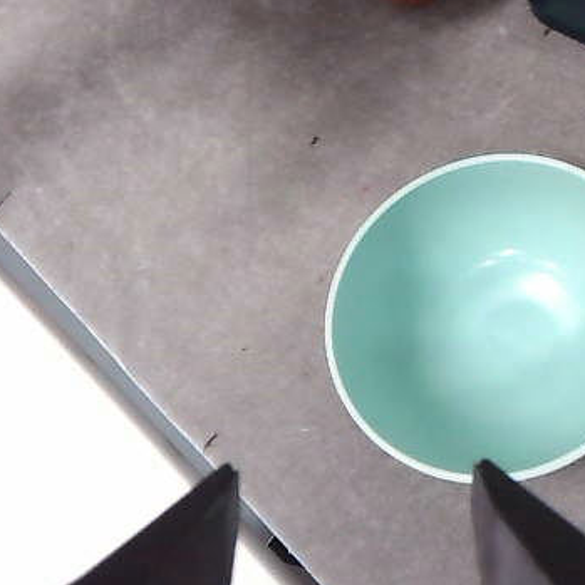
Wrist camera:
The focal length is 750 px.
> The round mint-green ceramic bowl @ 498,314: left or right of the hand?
Right.
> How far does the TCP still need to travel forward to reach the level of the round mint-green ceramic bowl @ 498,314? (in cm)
19.0 cm.
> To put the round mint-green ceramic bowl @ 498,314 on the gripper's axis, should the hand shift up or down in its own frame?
Down.
